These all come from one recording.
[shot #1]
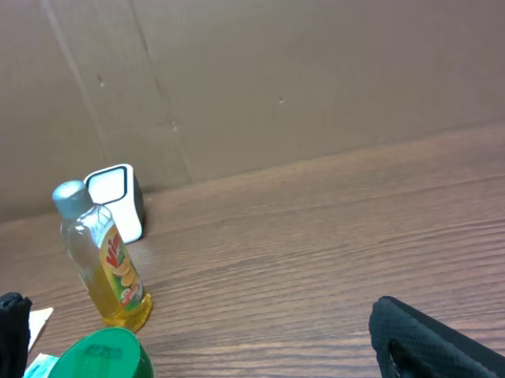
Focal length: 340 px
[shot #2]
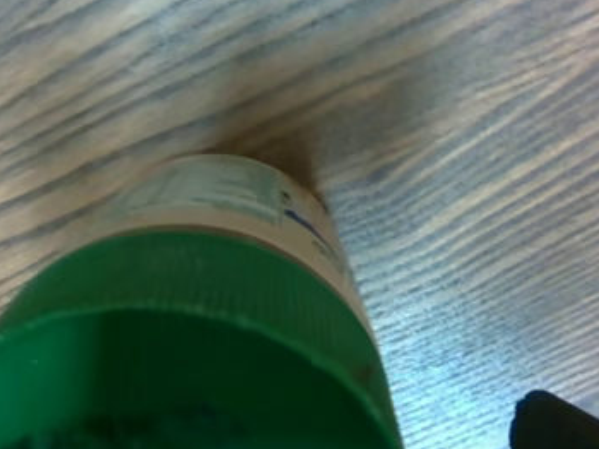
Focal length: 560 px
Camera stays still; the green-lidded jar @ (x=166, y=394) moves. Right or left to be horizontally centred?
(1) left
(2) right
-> (2) right
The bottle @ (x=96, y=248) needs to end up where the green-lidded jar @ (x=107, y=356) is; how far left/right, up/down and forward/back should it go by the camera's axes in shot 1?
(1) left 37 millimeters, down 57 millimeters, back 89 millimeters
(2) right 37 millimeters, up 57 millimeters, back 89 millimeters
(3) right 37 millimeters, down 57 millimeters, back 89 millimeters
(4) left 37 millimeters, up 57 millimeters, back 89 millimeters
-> (3) right 37 millimeters, down 57 millimeters, back 89 millimeters
